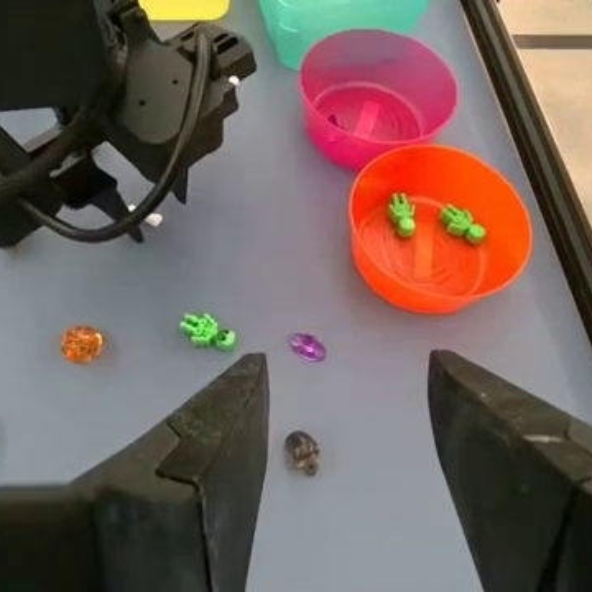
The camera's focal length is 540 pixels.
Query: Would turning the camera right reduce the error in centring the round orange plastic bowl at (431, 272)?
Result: yes
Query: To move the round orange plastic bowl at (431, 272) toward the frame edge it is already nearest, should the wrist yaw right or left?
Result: left
